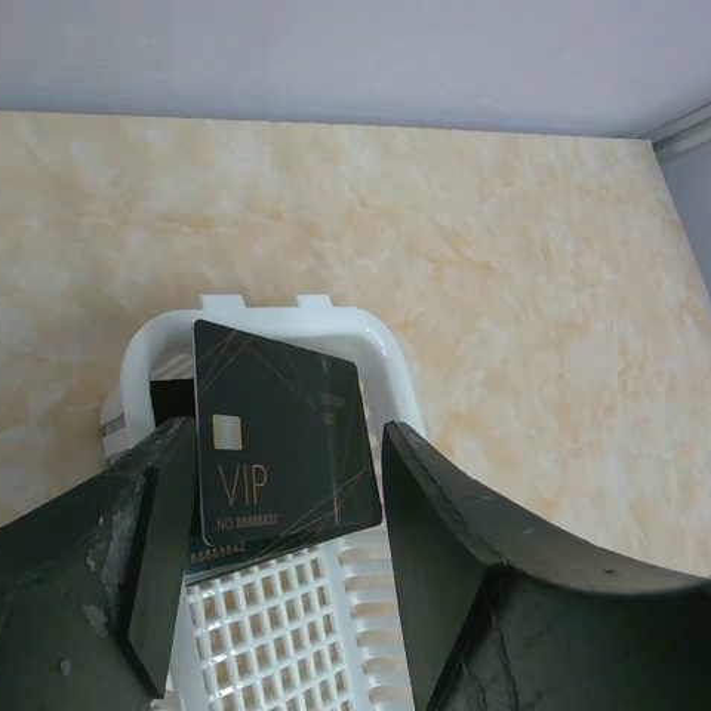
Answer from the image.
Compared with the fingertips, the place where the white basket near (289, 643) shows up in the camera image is lower.
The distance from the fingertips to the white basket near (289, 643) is 93 mm.
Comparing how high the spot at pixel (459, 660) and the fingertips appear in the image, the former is lower.
